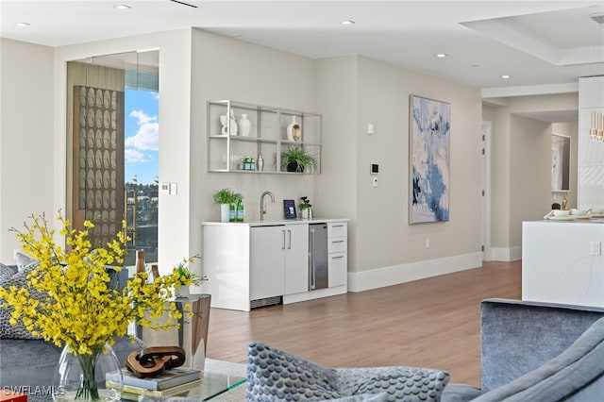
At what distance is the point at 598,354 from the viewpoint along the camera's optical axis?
164 cm

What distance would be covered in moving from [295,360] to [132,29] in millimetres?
6340

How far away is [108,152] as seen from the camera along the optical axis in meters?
7.81

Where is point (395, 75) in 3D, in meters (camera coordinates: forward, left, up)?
(9.16, -1.19, 1.59)

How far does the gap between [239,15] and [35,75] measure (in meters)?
2.81

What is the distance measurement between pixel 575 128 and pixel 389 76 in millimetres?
7392

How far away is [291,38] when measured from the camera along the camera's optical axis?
7.51 metres

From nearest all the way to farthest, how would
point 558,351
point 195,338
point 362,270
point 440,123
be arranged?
1. point 558,351
2. point 195,338
3. point 362,270
4. point 440,123

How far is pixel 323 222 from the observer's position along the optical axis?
25.9 ft

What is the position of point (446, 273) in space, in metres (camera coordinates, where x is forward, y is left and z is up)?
(10.12, -2.02, -1.01)

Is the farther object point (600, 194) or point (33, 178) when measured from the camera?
point (600, 194)

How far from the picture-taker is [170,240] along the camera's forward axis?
23.5 ft

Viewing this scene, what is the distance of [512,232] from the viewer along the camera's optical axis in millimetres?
12211

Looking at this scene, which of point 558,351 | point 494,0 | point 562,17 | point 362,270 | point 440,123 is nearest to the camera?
point 558,351

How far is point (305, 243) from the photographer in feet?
25.2

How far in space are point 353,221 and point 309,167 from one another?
0.81 metres

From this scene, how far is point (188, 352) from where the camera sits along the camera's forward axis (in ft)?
13.7

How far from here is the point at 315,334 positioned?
19.3 ft

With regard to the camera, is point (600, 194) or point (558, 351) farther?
point (600, 194)

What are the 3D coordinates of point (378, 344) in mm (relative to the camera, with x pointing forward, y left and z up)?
(5492, -583, -1090)

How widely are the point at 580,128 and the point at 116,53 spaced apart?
6178mm

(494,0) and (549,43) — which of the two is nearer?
(494,0)

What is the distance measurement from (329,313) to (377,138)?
2.73 metres
